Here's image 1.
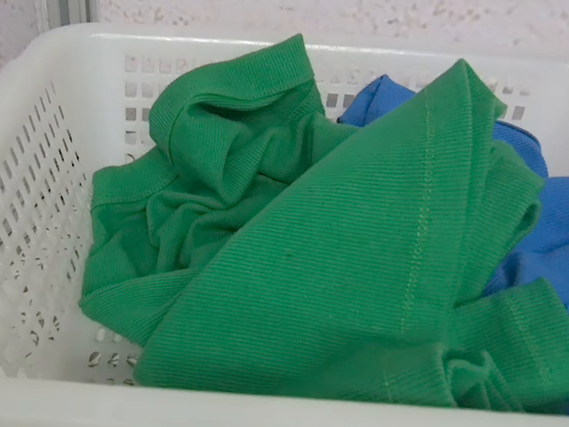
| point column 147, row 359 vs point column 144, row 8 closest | point column 147, row 359 |
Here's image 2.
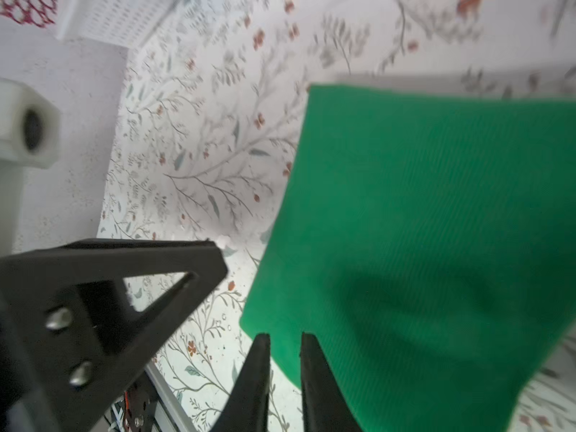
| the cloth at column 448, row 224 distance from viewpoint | 10.1 cm |
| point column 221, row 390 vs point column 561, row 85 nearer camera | point column 561, row 85 |
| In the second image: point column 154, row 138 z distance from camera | 36.6 cm |
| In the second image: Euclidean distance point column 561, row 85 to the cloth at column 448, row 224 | 8.2 cm |
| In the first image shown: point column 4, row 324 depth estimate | 19.0 cm |
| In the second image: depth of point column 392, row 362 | 10.6 cm |
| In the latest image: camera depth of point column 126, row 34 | 37.7 cm |
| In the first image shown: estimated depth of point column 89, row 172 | 32.4 cm |
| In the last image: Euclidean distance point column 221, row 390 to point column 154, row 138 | 33.0 cm |
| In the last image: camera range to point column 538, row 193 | 8.5 cm |
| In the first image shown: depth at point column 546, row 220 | 28.9 cm |
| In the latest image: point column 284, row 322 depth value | 14.1 cm |
